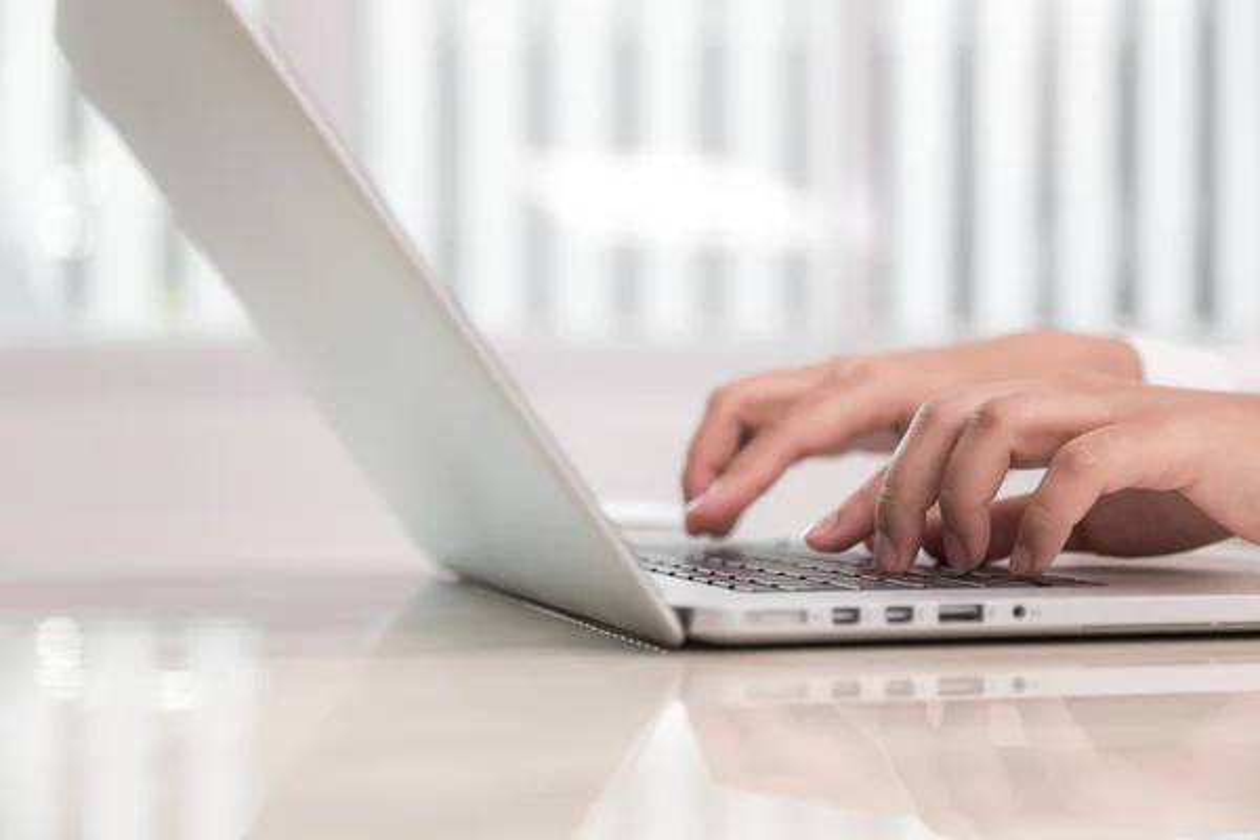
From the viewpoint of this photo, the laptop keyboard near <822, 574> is 0.714 meters away.
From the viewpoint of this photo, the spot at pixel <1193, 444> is 0.711 meters away.
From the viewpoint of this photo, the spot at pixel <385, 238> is 0.606 meters away.
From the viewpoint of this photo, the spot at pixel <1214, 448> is 0.714 meters away.
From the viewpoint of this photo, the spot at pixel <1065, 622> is 0.652 meters away.
